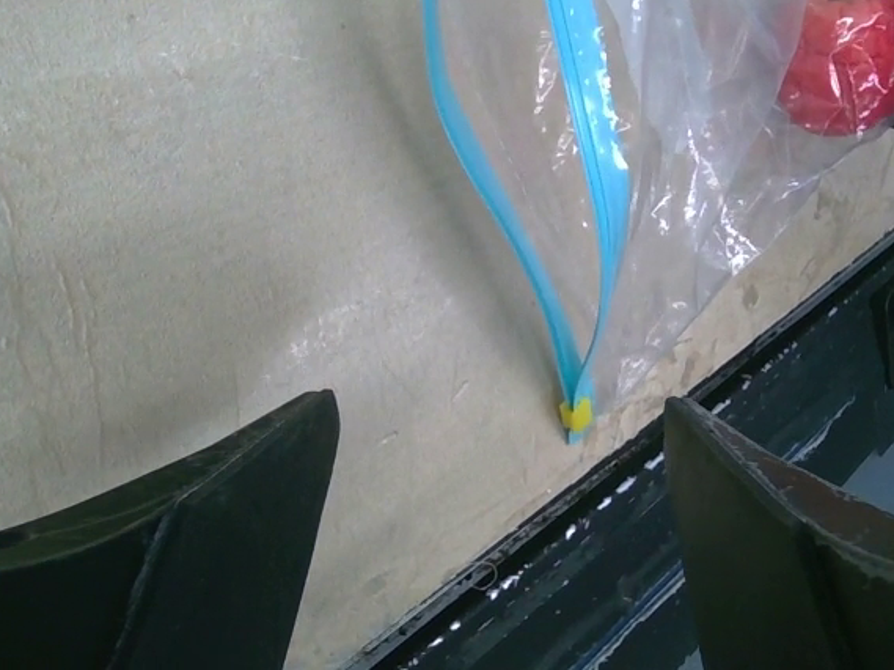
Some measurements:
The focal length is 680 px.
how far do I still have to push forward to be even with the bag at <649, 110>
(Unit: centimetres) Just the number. 15.9
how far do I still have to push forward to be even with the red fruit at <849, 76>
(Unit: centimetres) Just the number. 17.9
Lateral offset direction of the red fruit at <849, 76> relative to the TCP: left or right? right
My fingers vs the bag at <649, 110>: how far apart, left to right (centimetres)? right 5.5
